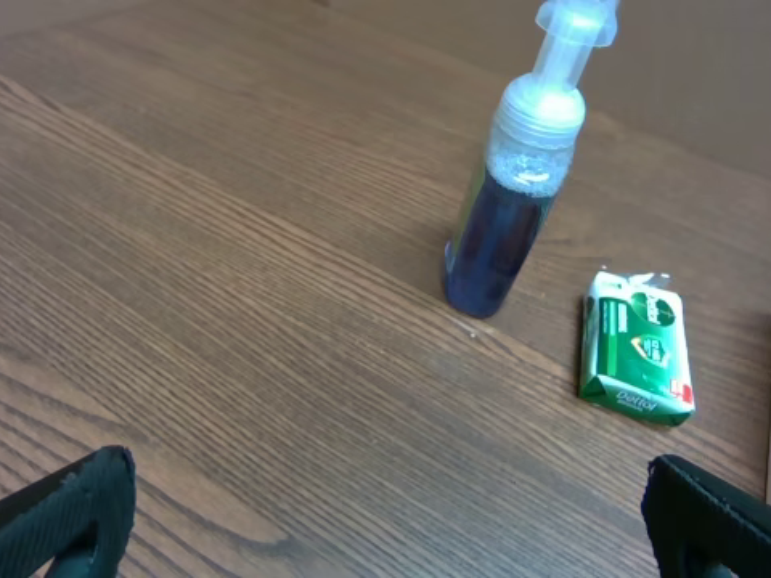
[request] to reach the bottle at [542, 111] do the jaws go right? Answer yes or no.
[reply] yes
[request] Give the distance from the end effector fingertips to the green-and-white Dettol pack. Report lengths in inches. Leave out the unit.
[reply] 8.5
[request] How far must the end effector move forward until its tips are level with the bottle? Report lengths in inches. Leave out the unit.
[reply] 7.3
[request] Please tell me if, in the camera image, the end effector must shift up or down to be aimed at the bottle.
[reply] up
